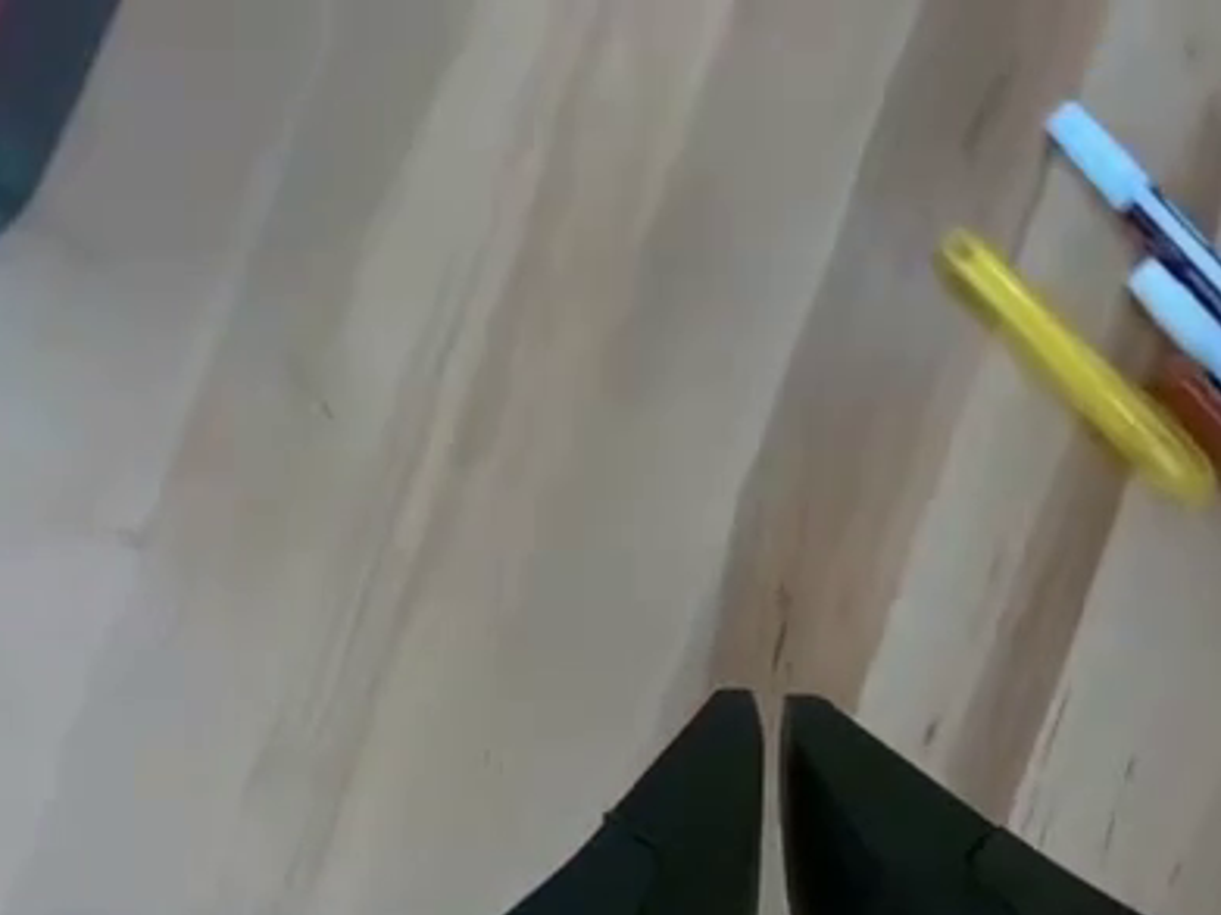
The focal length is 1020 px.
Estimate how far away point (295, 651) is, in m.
0.246
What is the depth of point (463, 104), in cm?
25.0
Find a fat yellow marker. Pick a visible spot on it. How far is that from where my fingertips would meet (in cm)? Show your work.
Where the fingertips would meet: pixel (785, 750), depth ≈ 11.0 cm
Fat yellow marker: pixel (1082, 376), depth ≈ 24.1 cm
Ahead = object depth − fingertip depth = 24.1 − 11.0 = 13.1 cm
Right of the fingertips ≈ 8.3 cm
Down from the fingertips ≈ -6.6 cm
Distance = √(ahead² + right² + down²) = √(13.1² + 8.3² + (-6.6)²) = 16.9 cm
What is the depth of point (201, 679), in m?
0.246
